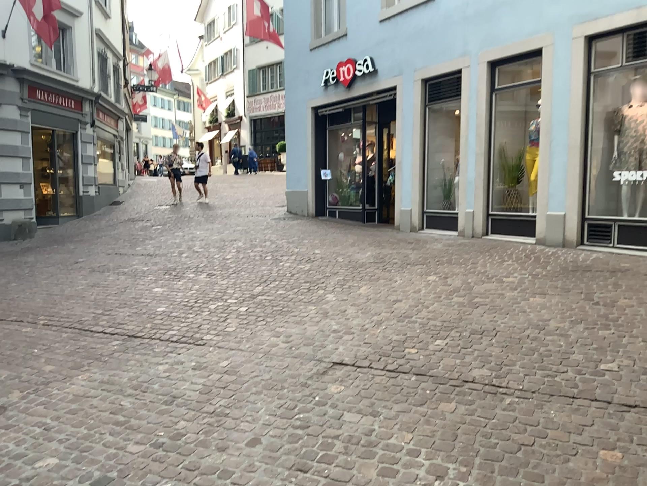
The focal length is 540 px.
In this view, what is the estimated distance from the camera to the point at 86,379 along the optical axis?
3846 mm

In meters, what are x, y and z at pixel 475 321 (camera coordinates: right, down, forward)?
(1.28, 0.64, 4.39)

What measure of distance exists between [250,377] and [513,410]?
1.70 m

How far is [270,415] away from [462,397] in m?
1.12

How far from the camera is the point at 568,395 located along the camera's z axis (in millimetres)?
3070

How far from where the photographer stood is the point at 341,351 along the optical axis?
3.99 meters

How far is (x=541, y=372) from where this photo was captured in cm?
338

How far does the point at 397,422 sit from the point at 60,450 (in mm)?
1812

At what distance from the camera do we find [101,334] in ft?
16.0

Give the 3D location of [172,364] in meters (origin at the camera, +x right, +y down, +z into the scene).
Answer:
(-1.09, 0.90, 4.02)

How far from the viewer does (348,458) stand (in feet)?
8.60

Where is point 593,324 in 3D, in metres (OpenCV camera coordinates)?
(2.10, 0.61, 4.10)

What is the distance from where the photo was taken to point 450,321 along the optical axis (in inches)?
175

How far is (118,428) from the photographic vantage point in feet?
10.2

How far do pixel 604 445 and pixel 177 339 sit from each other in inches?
128

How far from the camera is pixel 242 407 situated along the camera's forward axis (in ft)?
10.6
